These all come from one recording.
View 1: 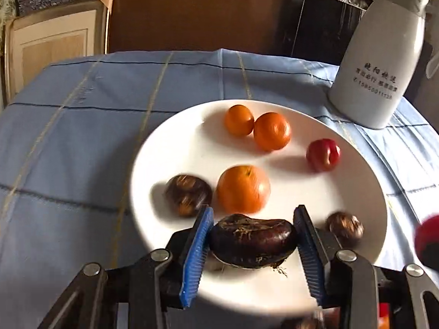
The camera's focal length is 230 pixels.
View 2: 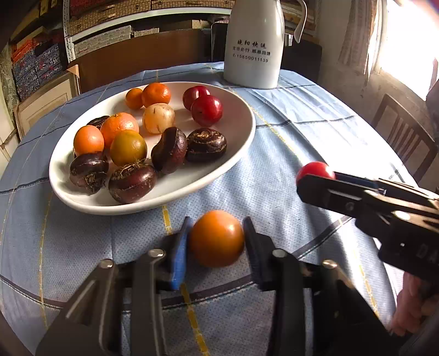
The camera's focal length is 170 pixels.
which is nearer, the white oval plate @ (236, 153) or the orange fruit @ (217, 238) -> the orange fruit
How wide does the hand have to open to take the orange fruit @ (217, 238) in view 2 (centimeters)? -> 3.4 cm
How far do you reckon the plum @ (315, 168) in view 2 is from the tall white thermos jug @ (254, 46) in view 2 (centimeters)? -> 31.6 cm
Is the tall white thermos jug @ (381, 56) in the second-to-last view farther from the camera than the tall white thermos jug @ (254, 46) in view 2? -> yes
